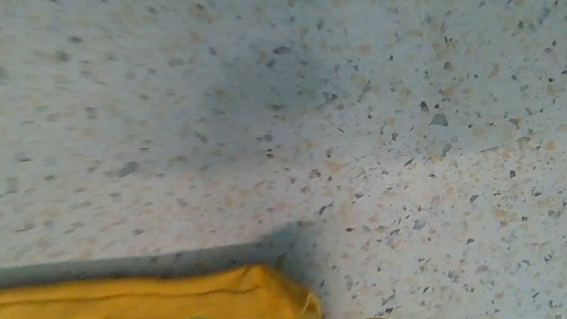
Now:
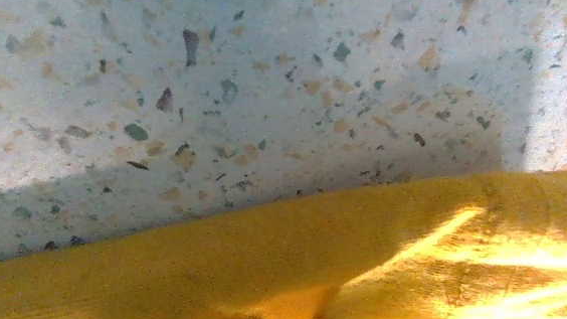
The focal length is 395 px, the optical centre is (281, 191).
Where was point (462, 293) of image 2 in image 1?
out of view
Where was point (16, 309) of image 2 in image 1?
out of view
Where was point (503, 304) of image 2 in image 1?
out of view
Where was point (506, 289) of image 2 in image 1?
out of view
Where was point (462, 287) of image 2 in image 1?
out of view
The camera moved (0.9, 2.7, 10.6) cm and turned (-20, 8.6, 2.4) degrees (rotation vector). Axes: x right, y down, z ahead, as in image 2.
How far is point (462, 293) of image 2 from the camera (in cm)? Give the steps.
Same point in image 1: out of view, so can't triangulate
Depth by eye ≈ 8.5 cm
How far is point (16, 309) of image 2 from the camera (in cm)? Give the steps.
Same point in image 1: out of view, so can't triangulate
Depth by eye ≈ 6.8 cm
